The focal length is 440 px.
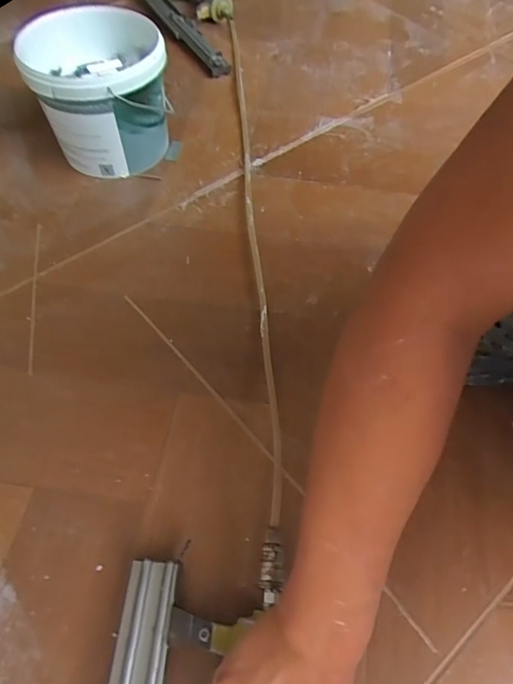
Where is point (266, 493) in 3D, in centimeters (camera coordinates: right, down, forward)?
(1.0, 15.2, 44.7)

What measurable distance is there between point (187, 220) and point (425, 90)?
52.3 cm

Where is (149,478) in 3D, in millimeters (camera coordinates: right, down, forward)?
(-108, 139, 452)

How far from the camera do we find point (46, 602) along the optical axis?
0.39m

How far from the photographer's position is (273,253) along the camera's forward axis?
596 millimetres

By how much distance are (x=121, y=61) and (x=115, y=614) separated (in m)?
0.72

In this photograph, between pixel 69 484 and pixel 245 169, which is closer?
pixel 69 484

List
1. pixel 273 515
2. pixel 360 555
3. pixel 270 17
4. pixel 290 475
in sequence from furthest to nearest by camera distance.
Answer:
pixel 270 17, pixel 290 475, pixel 273 515, pixel 360 555

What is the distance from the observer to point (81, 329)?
1.773 ft

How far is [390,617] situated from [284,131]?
2.232 ft

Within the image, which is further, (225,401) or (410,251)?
(225,401)

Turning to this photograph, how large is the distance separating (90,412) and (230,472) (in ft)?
0.56

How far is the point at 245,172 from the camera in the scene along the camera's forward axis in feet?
2.23

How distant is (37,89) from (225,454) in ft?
1.65

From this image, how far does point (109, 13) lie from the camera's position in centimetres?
61.7

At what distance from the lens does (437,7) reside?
958mm

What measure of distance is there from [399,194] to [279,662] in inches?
23.28

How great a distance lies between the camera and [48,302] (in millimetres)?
554

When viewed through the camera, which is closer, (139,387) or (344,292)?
(139,387)

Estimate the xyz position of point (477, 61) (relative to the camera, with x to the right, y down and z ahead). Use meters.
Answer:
(0.425, -0.540, 0.854)

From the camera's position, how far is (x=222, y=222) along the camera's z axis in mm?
629

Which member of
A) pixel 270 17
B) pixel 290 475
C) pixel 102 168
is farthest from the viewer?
pixel 270 17

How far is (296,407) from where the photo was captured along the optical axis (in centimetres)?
49.3
